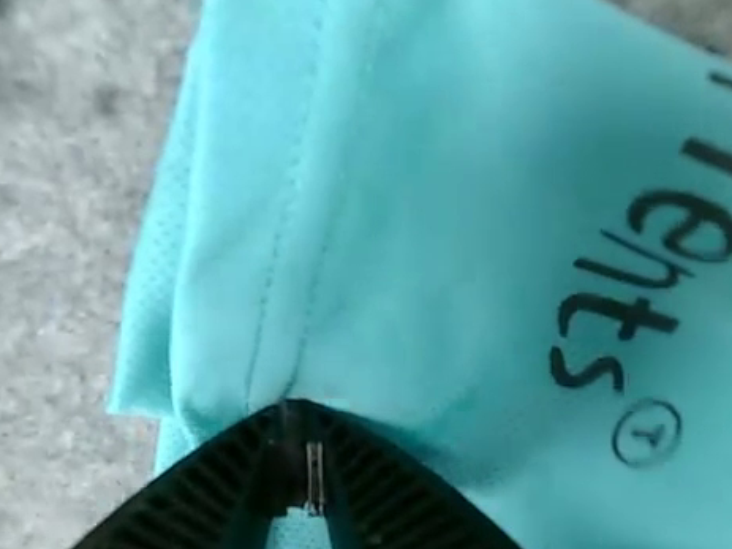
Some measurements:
Distance of the point at (454, 27) from the lens?
A: 0.153 metres
B: 0.054 metres
C: 0.091 metres
C
Give me the range from the camera to the point at (146, 317).
A: 0.106 metres
B: 0.066 metres
A
Okay, the teal shirt near (476, 168) versus the point at (70, 437): which one's closer to the camera?
A: the teal shirt near (476, 168)
B: the point at (70, 437)
A
